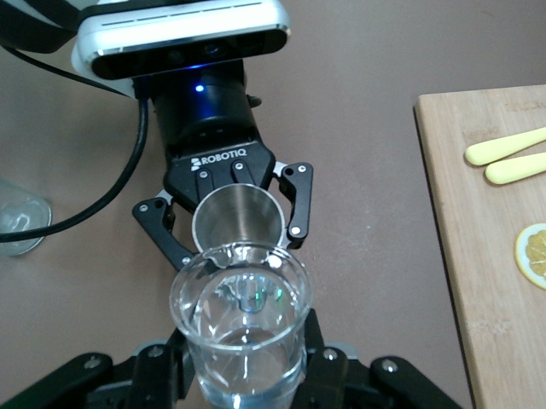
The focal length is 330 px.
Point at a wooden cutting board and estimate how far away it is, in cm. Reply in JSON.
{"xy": [482, 216], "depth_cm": 29.6}
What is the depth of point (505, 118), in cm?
32.7
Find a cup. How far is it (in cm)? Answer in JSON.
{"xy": [241, 297], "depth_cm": 13.1}
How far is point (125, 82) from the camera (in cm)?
20.8
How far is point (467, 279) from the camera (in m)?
0.28
